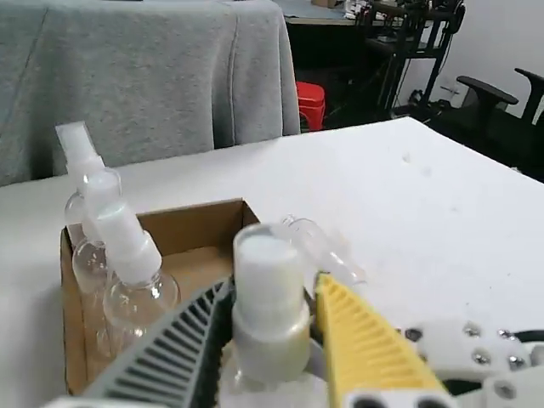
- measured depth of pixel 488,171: 62 cm.
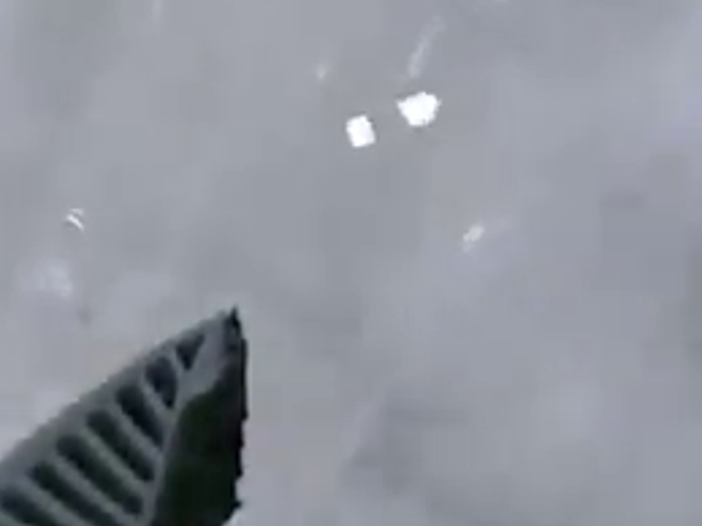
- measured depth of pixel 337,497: 21 cm.
